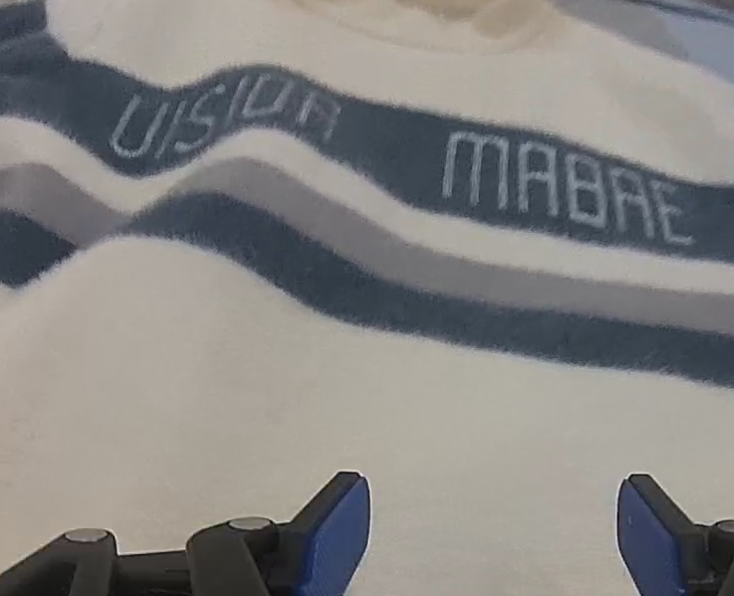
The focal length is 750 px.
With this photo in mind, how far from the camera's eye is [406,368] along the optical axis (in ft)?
0.876

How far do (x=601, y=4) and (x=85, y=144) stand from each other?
518 mm

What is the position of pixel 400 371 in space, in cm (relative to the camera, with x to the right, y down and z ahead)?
(1.2, 2.6, 26.7)

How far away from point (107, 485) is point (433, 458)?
0.350ft

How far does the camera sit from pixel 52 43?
1.296 ft

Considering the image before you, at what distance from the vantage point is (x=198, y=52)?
16.54 inches

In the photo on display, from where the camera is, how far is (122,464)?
8.46 inches

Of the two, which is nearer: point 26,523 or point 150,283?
point 26,523

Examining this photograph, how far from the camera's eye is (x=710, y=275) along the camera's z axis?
328 mm

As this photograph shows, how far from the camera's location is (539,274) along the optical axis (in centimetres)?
31.7

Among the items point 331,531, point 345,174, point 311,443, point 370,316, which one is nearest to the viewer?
point 331,531

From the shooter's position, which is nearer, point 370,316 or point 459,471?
point 459,471

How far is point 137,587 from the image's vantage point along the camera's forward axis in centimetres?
9.3

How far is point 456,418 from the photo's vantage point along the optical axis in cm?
25.7

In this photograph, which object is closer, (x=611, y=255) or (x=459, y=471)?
(x=459, y=471)

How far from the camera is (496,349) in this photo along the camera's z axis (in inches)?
11.01

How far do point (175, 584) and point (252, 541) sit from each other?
0.043 ft

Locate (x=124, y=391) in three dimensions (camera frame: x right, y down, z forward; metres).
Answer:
(-0.078, 0.029, 0.230)

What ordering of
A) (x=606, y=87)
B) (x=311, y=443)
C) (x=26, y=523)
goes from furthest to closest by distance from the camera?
1. (x=606, y=87)
2. (x=311, y=443)
3. (x=26, y=523)

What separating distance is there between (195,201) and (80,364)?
8.0 centimetres

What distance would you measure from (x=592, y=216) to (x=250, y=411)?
0.201 m

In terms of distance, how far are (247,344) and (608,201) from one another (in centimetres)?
20.7

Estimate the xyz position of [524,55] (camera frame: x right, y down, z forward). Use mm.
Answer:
(101, -163, 476)
